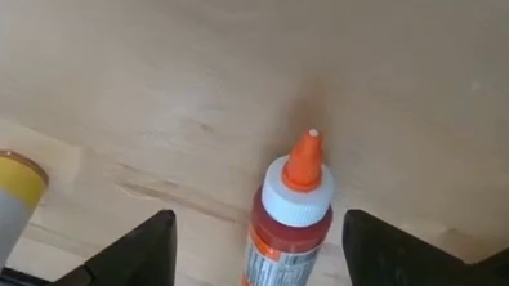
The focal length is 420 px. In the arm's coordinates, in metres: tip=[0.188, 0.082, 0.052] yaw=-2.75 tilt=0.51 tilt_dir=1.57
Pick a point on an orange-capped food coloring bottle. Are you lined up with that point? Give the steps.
Orange-capped food coloring bottle: pixel (291, 219)
Where the gripper would land: (292, 90)
Offset right in the image: about 0.007 m
Offset up in the image: about -0.040 m
Image right, in the arm's axes = (cos(yaw), sin(yaw)) = (cos(-2.75), sin(-2.75)) = (-0.924, -0.382)
Image up, in the arm's axes = (-sin(yaw), cos(yaw)) = (0.382, -0.924)
Move = offset right * image right + offset up * image up = 0.007 * (-0.924, -0.382) + (-0.040) * (0.382, -0.924) = (-0.022, 0.034) m
Target = tip + move = (0.188, 0.082) + (-0.022, 0.034) = (0.166, 0.116) m
Distance to move = sqrt((-0.022)^2 + 0.034^2) = 0.040 m
Lined up (within 0.02 m)? 0.040 >= 0.02, so no
